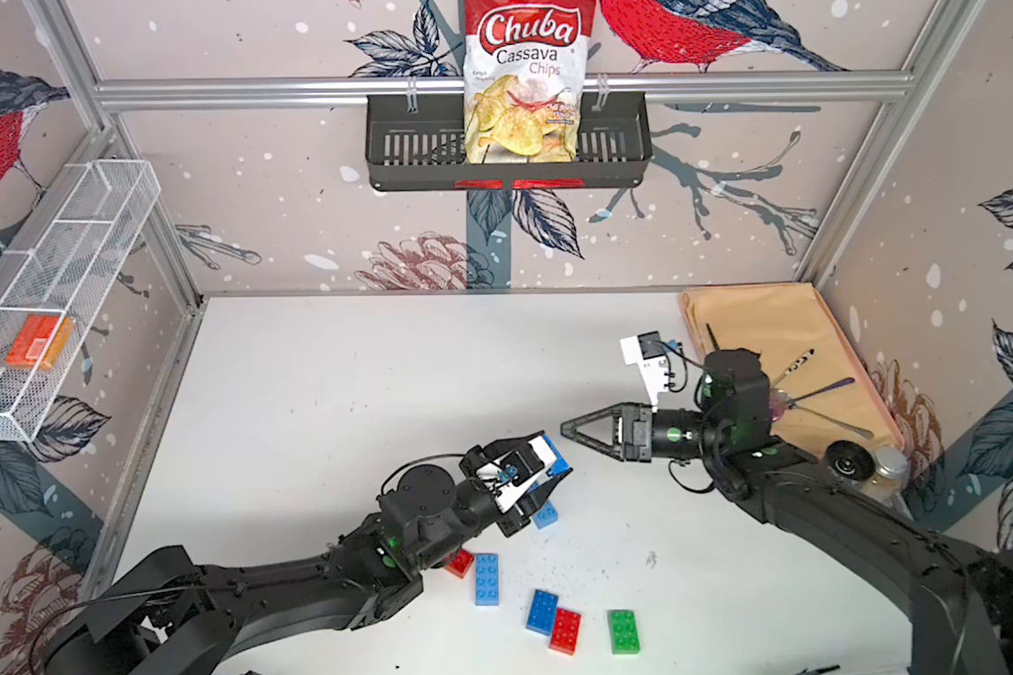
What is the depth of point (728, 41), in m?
0.938
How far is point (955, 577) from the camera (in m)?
0.463
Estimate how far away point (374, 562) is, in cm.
64.5
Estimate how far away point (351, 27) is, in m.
0.915
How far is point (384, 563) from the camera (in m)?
0.643
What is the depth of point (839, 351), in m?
1.129
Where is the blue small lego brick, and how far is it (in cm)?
(543, 606), 84.1 cm
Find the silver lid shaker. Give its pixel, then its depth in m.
(891, 463), 0.868 m
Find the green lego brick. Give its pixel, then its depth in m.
(623, 638), 0.815 m
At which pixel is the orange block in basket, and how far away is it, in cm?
(38, 344), 72.2 cm
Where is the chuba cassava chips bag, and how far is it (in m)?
(525, 36), 0.866 m
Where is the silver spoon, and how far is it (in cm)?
(782, 398), 105.6 cm
